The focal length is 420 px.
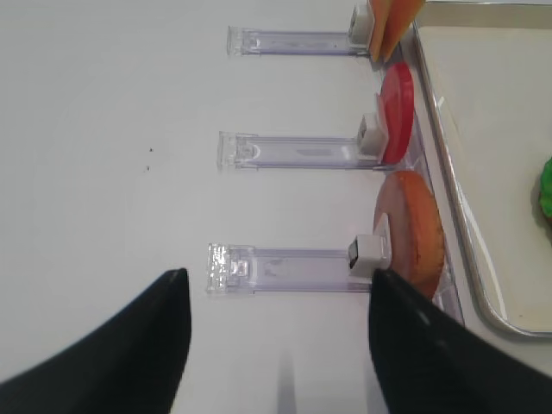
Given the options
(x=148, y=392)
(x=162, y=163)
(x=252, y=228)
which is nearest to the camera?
(x=148, y=392)

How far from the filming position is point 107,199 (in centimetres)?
35.8

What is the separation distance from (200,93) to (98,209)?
0.495 ft

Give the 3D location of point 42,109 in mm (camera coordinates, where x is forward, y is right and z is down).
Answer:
(411, -226, -76)

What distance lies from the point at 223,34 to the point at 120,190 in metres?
0.218

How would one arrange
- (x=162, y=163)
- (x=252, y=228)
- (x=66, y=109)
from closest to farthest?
1. (x=252, y=228)
2. (x=162, y=163)
3. (x=66, y=109)

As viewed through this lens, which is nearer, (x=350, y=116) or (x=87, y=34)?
(x=350, y=116)

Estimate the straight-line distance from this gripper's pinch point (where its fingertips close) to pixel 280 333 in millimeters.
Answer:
196

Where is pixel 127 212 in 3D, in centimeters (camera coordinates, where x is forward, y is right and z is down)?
(35.2, -12.4, 2.1)

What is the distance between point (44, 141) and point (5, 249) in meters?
0.107

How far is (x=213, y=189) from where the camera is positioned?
14.40 inches

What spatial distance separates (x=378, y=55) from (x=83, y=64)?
307 mm

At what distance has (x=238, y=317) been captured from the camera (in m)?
0.308

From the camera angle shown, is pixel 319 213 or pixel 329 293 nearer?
pixel 329 293

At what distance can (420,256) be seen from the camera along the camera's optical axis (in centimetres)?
23.6

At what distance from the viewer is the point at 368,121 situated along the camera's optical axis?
13.91 inches

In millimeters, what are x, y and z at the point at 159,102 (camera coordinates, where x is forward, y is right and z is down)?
(418, -116, -84)

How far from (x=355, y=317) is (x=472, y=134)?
0.213 metres

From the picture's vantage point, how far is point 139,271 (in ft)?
1.069

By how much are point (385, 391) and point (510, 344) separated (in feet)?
0.800

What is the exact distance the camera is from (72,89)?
42.5 centimetres

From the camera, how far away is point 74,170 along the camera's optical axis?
0.374m

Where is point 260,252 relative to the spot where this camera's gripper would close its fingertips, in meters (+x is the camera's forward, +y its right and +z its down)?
(0.214, -0.014, 0.023)

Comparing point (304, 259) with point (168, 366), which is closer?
point (168, 366)

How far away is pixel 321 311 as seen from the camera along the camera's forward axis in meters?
0.311

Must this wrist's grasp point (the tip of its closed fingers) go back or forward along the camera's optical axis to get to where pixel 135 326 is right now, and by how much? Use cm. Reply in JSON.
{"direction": "back", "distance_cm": 3.6}

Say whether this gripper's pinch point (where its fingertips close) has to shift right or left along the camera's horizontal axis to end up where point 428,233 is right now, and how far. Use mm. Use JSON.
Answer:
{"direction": "right", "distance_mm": 84}
